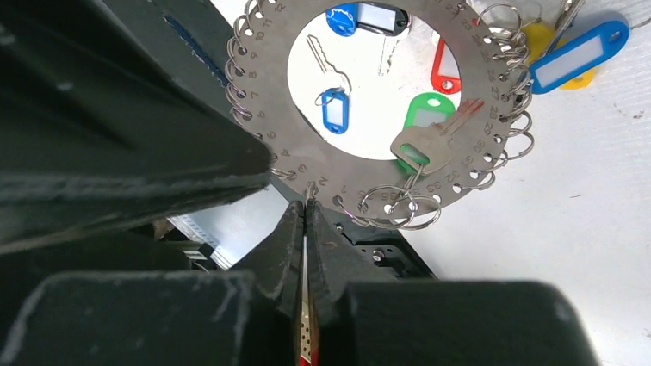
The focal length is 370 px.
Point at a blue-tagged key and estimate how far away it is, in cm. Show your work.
Location: (598, 45)
Edge pixels: (570, 41), (586, 71)
Size in pixels = sqrt((586 - 570)^2 + (71 - 41)^2) = 34 px
Physical size ≈ 1.8 cm
Depth = focal length * physical size / size in pixels = 370 * 1.8 / 34 = 19.6 cm
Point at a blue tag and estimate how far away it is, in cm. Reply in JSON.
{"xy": [334, 99], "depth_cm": 30.1}
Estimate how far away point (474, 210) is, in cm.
31.1
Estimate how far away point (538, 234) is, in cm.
29.5
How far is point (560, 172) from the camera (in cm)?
24.6
